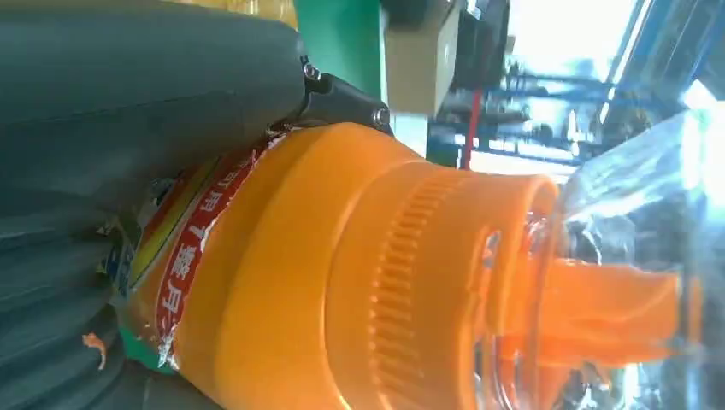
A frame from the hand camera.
How far away does the spot at (310,32) sit from the point where this was shot?
Around 54.0 cm.
Estimate how far from the lens the spot at (321,37) is.
Around 57.2 cm.
So how far away from us is the spot at (443,149) in this picture?
Around 268.9 cm.
Compare the spot at (415,49) with the spot at (445,156): which one is closer to the camera?
The spot at (415,49).
Quick one: depth of the spot at (396,44)?
Around 82.6 cm.
What distance separates the spot at (445,156) from the spot at (310,32)?
Around 226.8 cm.
